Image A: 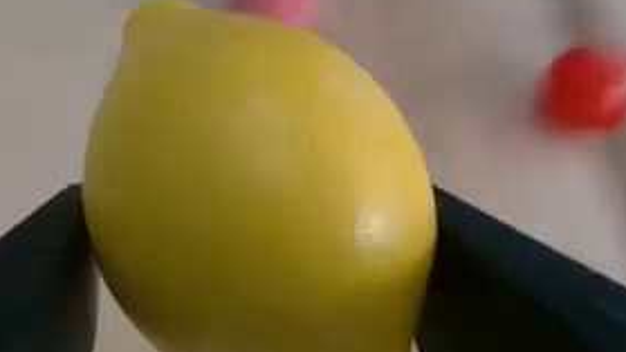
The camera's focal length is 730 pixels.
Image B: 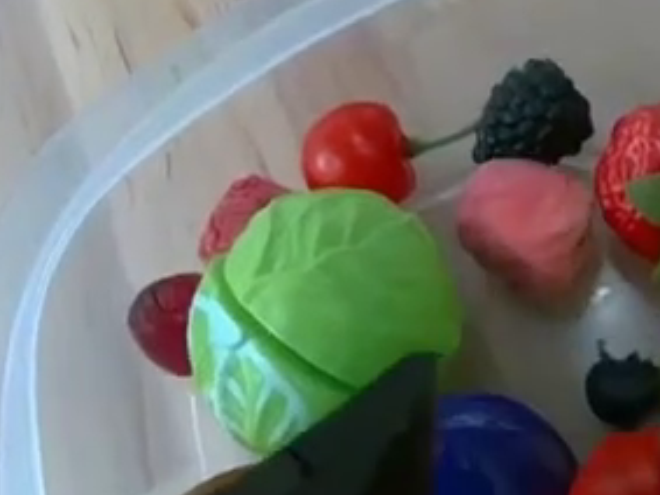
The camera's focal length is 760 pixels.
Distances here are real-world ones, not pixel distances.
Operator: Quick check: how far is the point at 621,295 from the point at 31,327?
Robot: About 15.2 cm
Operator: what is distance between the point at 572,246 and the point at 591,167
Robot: About 3.4 cm
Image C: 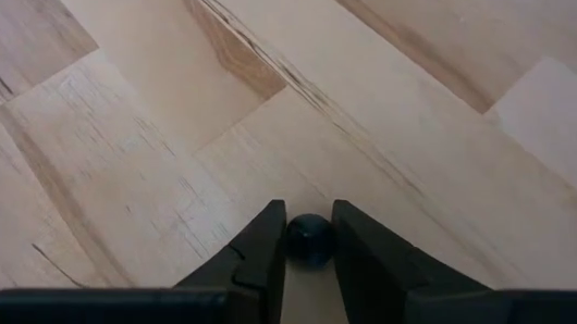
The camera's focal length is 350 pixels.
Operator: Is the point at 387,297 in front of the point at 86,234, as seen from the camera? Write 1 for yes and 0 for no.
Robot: 1
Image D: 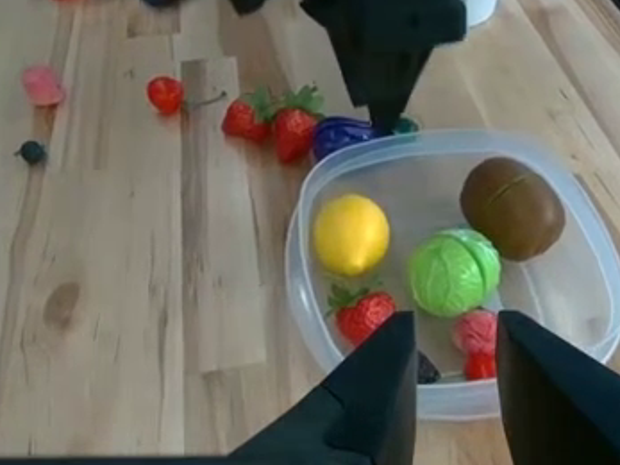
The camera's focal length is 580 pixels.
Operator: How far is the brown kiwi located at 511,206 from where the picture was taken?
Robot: About 30.4 cm
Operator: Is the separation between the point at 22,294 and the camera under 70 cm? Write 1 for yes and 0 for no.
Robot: 1
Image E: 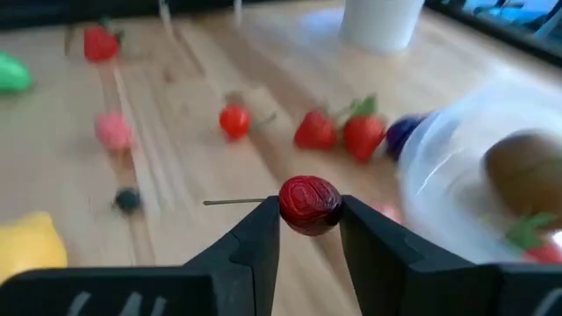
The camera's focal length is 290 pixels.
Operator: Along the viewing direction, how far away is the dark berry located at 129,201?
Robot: About 17.8 cm
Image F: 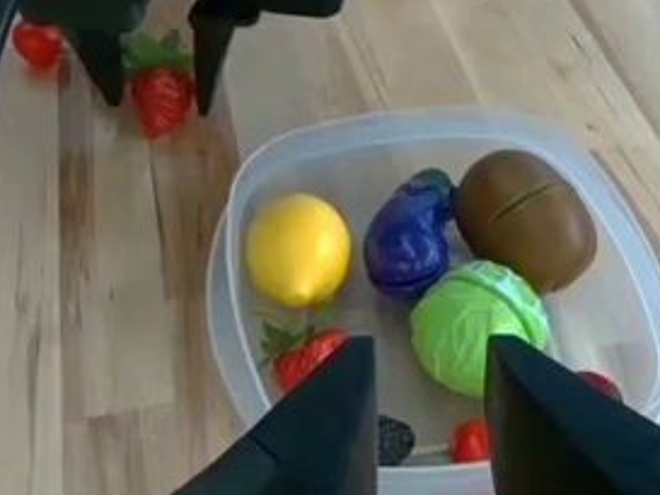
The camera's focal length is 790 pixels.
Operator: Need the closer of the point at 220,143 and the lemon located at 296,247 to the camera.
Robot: The lemon located at 296,247
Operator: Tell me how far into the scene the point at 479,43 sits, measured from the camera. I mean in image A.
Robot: About 22.5 cm
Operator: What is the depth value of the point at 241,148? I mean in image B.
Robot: About 20.9 cm
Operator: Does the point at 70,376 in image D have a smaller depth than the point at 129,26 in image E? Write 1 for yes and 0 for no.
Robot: 1
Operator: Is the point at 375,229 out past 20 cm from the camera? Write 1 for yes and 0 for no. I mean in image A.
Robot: 0
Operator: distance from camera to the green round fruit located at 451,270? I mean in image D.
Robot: About 29.9 cm
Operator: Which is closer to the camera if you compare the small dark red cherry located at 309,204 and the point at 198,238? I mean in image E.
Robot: The small dark red cherry located at 309,204
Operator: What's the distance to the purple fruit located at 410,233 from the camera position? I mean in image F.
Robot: About 31.8 cm
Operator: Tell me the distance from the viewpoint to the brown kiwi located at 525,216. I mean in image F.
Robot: About 31.4 cm
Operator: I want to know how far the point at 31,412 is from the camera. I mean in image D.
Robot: About 31.2 cm
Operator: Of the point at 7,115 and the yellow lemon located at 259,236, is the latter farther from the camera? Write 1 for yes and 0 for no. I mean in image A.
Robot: 0
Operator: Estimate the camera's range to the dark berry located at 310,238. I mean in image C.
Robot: About 9.7 cm
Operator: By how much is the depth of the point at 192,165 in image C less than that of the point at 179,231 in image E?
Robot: 6.5 cm
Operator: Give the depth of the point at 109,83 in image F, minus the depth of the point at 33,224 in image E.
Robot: 25.8 cm
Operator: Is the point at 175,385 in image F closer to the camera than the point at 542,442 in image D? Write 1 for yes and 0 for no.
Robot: 0
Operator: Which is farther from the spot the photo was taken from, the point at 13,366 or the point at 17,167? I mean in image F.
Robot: The point at 17,167
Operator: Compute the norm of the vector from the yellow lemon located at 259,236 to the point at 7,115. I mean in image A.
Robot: About 12.0 cm
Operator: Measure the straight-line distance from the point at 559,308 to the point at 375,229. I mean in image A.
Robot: About 1.8 cm
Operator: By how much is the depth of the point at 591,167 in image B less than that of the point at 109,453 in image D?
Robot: 13.1 cm
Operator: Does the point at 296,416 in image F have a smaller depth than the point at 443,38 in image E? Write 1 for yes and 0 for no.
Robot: 1
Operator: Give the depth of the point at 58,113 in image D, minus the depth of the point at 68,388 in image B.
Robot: 25.3 cm
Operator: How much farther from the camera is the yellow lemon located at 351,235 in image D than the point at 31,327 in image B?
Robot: 9.4 cm
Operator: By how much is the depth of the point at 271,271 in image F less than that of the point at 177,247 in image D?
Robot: 5.8 cm
